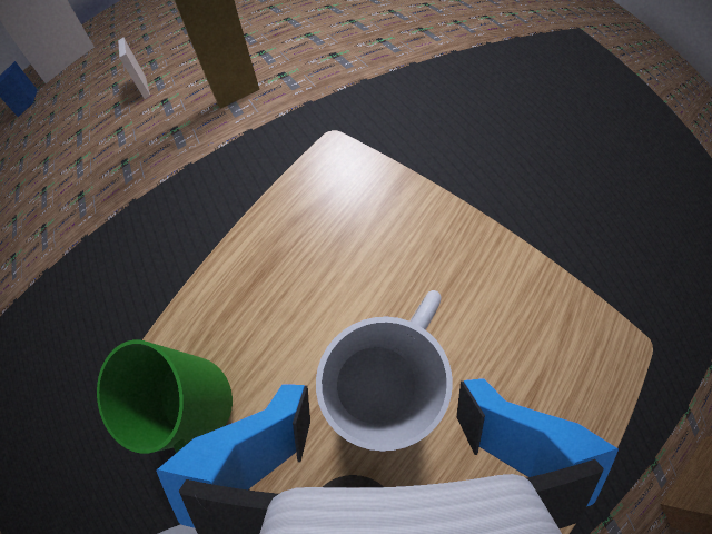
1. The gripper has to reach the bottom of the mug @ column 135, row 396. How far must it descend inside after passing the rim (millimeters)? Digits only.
85
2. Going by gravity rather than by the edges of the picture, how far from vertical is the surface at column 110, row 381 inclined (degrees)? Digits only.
0
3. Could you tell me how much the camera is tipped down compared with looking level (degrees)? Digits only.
69
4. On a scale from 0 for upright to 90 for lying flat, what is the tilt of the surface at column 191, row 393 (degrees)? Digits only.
0
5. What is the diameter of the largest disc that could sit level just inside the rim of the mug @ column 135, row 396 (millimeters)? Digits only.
72
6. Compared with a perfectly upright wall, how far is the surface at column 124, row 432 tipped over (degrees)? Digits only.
0
